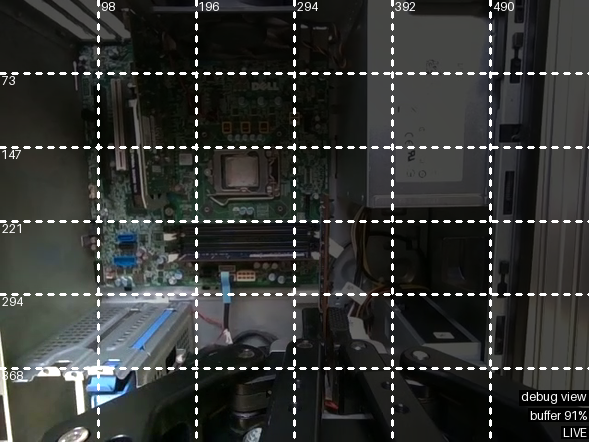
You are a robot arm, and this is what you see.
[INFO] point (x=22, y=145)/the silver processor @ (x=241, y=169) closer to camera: point (x=22, y=145)
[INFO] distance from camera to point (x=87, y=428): 0.076 meters
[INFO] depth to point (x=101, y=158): 0.360 meters
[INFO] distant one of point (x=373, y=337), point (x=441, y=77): point (x=373, y=337)
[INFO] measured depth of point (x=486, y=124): 0.226 meters
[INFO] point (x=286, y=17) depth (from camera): 0.225 meters
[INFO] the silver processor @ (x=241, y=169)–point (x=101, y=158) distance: 0.140 meters
